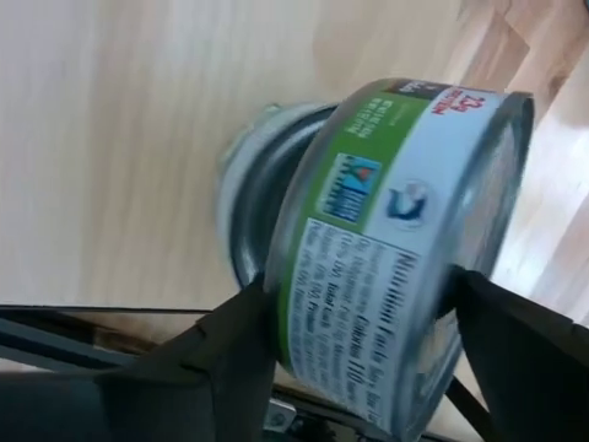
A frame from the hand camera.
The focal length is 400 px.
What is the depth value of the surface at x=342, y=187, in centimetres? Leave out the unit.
8.5
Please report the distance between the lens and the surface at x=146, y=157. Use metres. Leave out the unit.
0.173
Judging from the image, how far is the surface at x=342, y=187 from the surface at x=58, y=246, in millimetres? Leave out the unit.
141
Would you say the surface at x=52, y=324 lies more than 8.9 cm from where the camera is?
yes
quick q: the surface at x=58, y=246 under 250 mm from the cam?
yes
